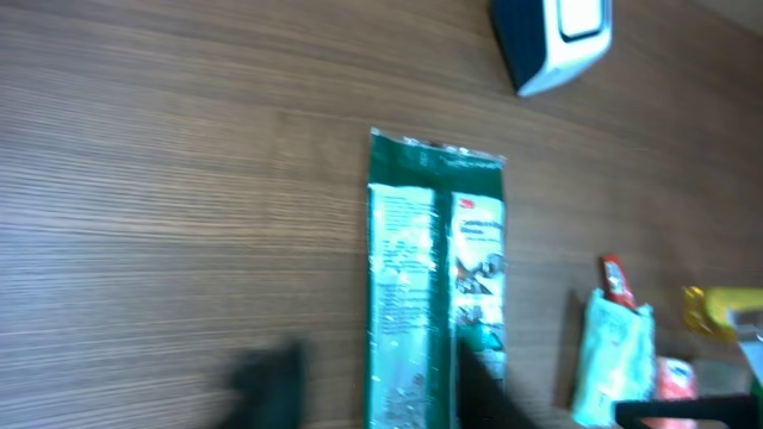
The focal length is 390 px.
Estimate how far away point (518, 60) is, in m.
0.368
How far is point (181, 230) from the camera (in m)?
0.252
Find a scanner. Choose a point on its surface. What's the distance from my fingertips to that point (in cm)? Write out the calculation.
Where the fingertips would meet: pixel (379, 352), depth ≈ 9.5 cm
Scanner: pixel (554, 43), depth ≈ 33.3 cm
Forward = object depth - fingertip depth = 33.3 - 9.5 = 23.8 cm
Right of the fingertips ≈ 15.0 cm
Down from the fingertips ≈ -18.3 cm
Distance = √(forward² + right² + down²) = √(23.8² + 15.0² + (-18.3)²) = 33.6 cm
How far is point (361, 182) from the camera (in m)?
0.309
